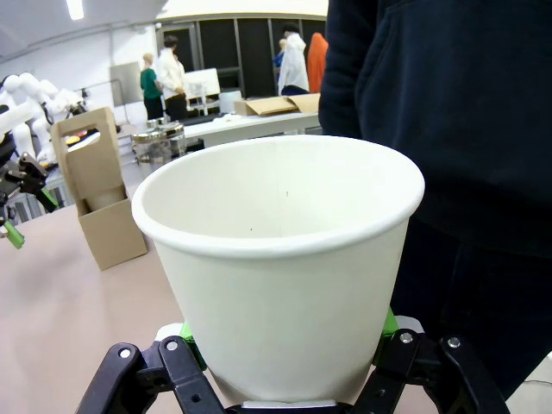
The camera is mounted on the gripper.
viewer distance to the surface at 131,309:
0.339 meters.
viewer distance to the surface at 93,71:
4.812 meters.
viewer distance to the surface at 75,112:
1.725 meters.
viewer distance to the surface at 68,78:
4.581 meters.
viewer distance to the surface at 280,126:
1.609 meters.
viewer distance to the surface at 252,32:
6.052 meters.
